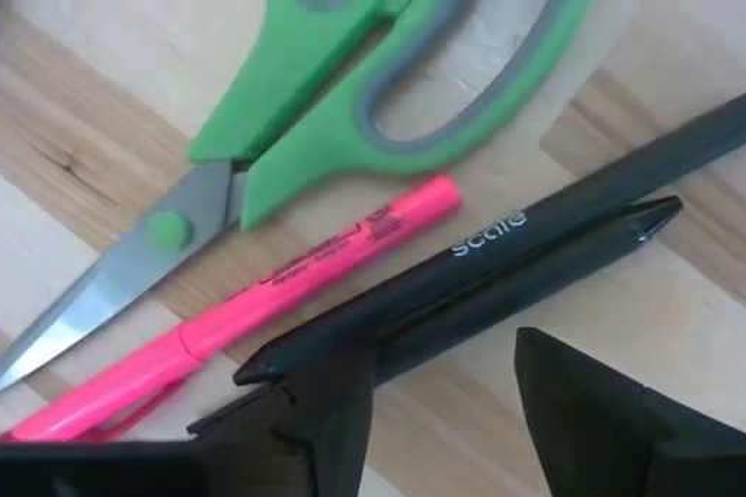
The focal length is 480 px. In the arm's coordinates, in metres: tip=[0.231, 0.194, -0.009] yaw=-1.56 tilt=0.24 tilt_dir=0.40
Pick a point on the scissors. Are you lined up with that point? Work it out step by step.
Scissors: at (370, 100)
Spot straight below the gripper: (447, 342)
Gap right in the image ≈ -0.018 m
Gap up in the image ≈ 0.055 m
Image right, in the arm's axes = (cos(yaw), sin(yaw)) = (cos(-1.56), sin(-1.56)) = (0.011, -1.000)
Image up, in the arm's axes = (-sin(yaw), cos(yaw)) = (1.000, 0.011)
Move = gap right × image right + gap up × image up = -0.018 × (0.011, -1.000) + 0.055 × (1.000, 0.011) = (0.055, 0.019) m
Target = tip + move = (0.231, 0.194) + (0.055, 0.019) = (0.286, 0.213) m
Length of the move = √(0.055² + 0.019²) = 0.058 m
Lined up (within 0.02 m)? 0.058 ≥ 0.02, so no
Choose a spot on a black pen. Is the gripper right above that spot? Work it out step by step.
Black pen: at (518, 249)
Spot straight below the gripper: (447, 342)
Gap right in the image ≈ 0.016 m
Gap up in the image ≈ 0.023 m
Image right, in the arm's axes = (cos(yaw), sin(yaw)) = (cos(-1.56), sin(-1.56)) = (0.011, -1.000)
Image up, in the arm's axes = (-sin(yaw), cos(yaw)) = (1.000, 0.011)
Move = gap right × image right + gap up × image up = 0.016 × (0.011, -1.000) + 0.023 × (1.000, 0.011) = (0.023, -0.016) m
Target = tip + move = (0.231, 0.194) + (0.023, -0.016) = (0.254, 0.178) m
Length of the move = √(0.023² + (-0.016)²) = 0.028 m
Lined up (within 0.02 m)? 0.028 ≥ 0.02, so no
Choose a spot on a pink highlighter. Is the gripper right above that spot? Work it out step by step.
Pink highlighter: at (261, 301)
Spot straight below the gripper: (447, 342)
Gap right in the image ≈ -0.044 m
Gap up in the image ≈ 0.008 m
Image right, in the arm's axes = (cos(yaw), sin(yaw)) = (cos(-1.56), sin(-1.56)) = (0.011, -1.000)
Image up, in the arm's axes = (-sin(yaw), cos(yaw)) = (1.000, 0.011)
Move = gap right × image right + gap up × image up = -0.044 × (0.011, -1.000) + 0.008 × (1.000, 0.011) = (0.008, 0.044) m
Target = tip + move = (0.231, 0.194) + (0.008, 0.044) = (0.239, 0.238) m
Length of the move = √(0.008² + 0.044²) = 0.045 m
Lined up (within 0.02 m)? 0.045 ≥ 0.02, so no
